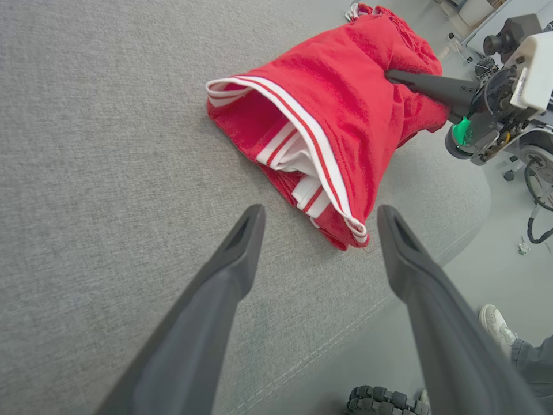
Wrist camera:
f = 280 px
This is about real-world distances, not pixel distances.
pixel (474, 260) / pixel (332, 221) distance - 1026 mm
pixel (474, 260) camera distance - 942 mm
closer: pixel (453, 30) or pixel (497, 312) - pixel (497, 312)
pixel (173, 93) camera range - 186 mm
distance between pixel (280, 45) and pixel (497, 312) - 975 mm
